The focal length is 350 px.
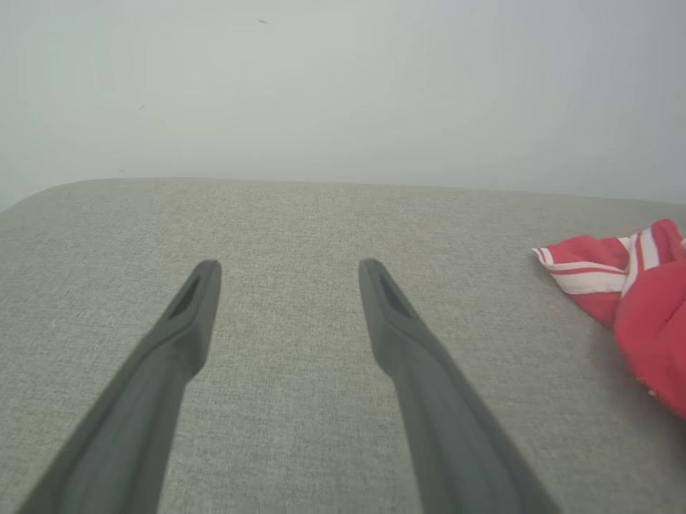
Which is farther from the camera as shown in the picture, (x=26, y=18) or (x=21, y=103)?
(x=21, y=103)

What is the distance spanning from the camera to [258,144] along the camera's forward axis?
565 mm

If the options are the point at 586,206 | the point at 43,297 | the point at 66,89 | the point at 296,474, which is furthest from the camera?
the point at 66,89

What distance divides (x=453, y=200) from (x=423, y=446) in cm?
36.2

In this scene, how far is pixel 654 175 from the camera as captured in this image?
0.607m

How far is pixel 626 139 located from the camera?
570mm

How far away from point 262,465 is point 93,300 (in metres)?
0.170

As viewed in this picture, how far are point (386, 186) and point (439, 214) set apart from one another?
0.295ft

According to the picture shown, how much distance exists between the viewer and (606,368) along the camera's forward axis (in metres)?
0.221

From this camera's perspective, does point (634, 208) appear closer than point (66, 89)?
Yes

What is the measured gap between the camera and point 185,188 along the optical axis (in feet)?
1.284

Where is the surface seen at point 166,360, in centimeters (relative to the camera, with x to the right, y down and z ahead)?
(-3.6, 2.1, 6.8)

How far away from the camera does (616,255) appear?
28.7 cm

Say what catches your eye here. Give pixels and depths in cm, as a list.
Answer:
- pale wall (304, 85): 51.2 cm

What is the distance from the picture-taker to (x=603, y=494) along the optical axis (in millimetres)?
169

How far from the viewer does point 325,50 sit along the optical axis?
1.591ft

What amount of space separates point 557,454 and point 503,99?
49.8cm

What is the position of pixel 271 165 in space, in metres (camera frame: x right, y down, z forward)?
(-0.124, -0.158, 0.587)
